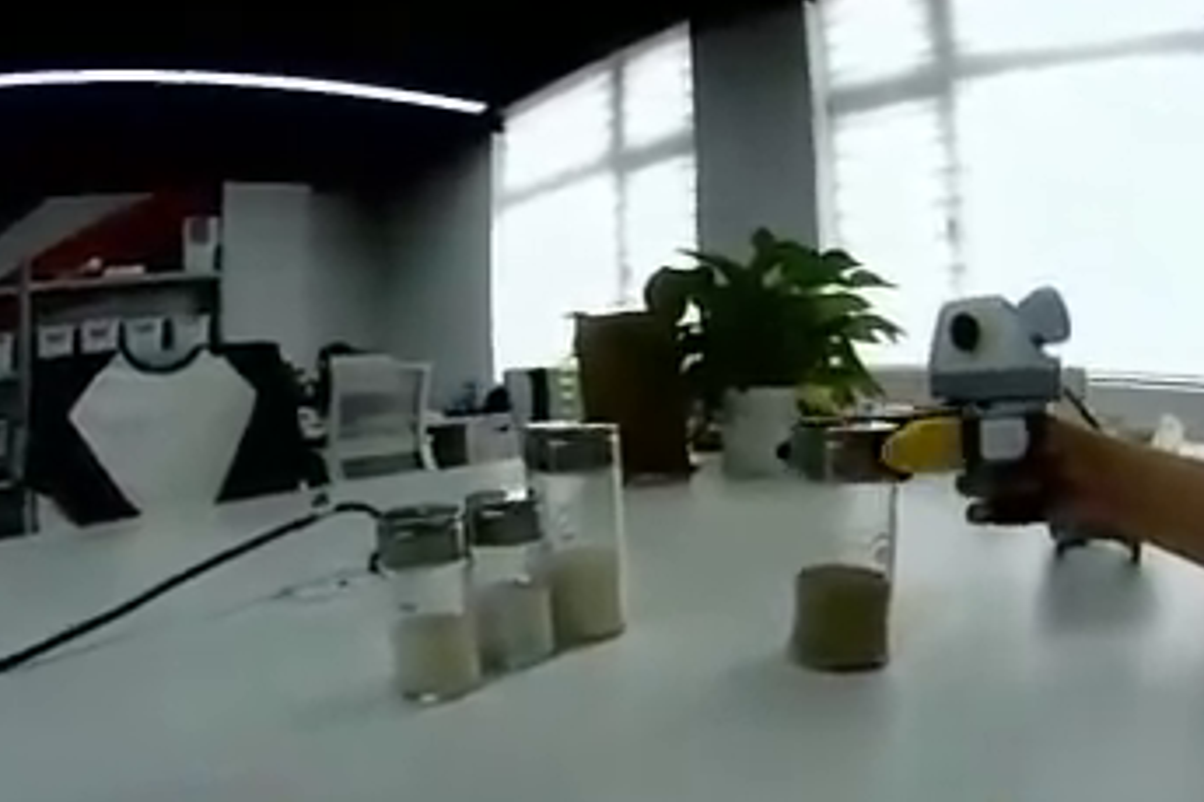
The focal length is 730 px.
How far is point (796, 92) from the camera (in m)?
2.699
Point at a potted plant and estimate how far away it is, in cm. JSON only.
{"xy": [778, 323], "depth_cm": 103.2}
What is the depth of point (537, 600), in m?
0.387
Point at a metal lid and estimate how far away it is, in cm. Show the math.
Location: (418, 534)
Opposite edges: (379, 537), (467, 537)
Size in pixels = 467 - 379 = 88 px
Physical size ≈ 4.2 cm
Distance = focal length · physical size / size in pixels = 730 · 4.2 / 88 = 34.8 cm
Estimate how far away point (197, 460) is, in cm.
100.1
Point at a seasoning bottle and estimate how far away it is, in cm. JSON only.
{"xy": [568, 453], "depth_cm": 40.4}
